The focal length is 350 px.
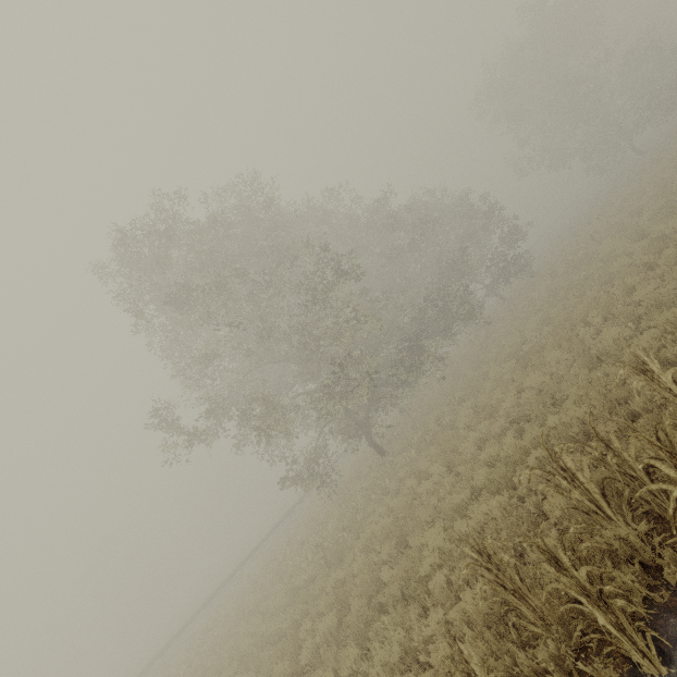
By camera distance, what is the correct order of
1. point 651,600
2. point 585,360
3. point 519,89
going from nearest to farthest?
point 651,600
point 585,360
point 519,89

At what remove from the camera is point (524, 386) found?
35.6 ft

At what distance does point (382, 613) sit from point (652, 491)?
633 cm

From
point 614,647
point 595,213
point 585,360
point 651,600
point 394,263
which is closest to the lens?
point 614,647

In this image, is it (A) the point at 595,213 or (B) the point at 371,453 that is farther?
(A) the point at 595,213

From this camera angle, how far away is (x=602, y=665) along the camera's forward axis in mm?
3782

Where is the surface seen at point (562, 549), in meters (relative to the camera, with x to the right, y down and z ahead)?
(2.41, 2.27, 3.78)

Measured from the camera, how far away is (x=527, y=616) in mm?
4348

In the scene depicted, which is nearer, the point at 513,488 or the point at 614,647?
the point at 614,647

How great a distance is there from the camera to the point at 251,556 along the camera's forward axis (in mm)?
27347

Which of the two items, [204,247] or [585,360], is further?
[204,247]

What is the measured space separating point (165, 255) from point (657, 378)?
48.7ft

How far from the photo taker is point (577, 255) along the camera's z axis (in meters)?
20.3

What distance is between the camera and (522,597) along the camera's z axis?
4433 mm

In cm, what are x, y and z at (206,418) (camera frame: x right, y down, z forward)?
(-620, 375, 1627)

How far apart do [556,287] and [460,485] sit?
48.0 feet
